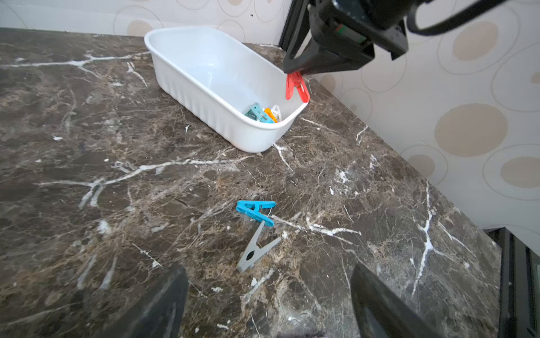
### Straight-line from the fingertips, is the blue clothespin @ (x=255, y=212) further than 20 centimeters away? Return a boolean.
false

### Should the grey clothespin @ (x=254, y=251) be moved right in order to line up with the stationary gripper? Return a boolean.
true

### What direction should the gripper shift laterally to get closer to the white storage box @ (x=190, y=87)?
left

### To bring the white storage box @ (x=190, y=87) over to the blue clothespin @ (x=255, y=212), does the robot need to move it down or up in the image?
down

### If the robot picked up the grey clothespin @ (x=254, y=251), which way would it have to carry it in the image to reach the white storage box @ (x=190, y=87), down or up?
up

